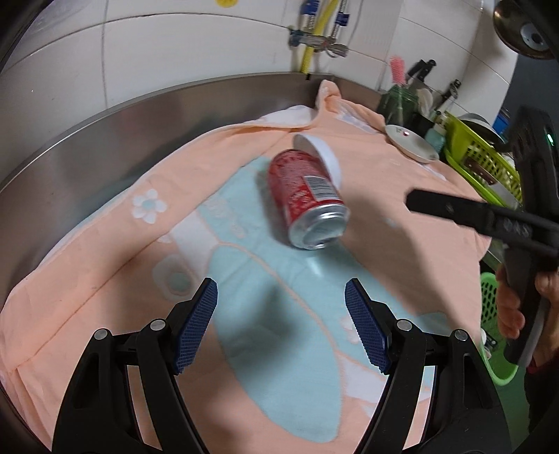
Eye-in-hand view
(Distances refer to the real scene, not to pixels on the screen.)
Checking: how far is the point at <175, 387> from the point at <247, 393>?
Approximately 11.0 cm
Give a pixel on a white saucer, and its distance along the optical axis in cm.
<412, 143>, 53.9 cm
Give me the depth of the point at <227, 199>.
Approximately 25.5 cm
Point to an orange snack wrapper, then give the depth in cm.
Can't see any orange snack wrapper
